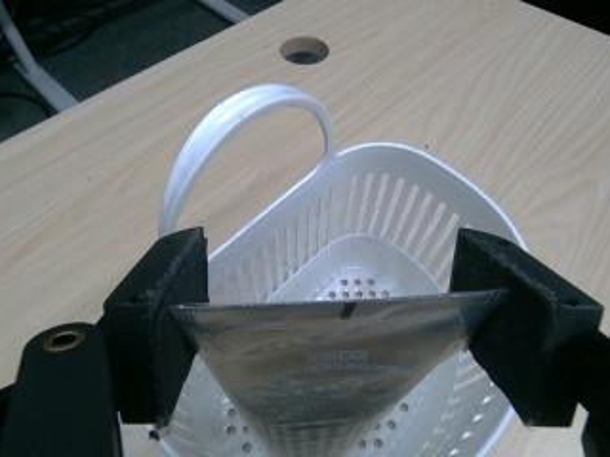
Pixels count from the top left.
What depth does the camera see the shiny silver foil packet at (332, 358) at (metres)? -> 0.075
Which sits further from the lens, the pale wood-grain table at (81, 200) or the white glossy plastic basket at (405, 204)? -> pale wood-grain table
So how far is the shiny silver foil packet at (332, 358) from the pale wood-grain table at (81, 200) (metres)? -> 0.285
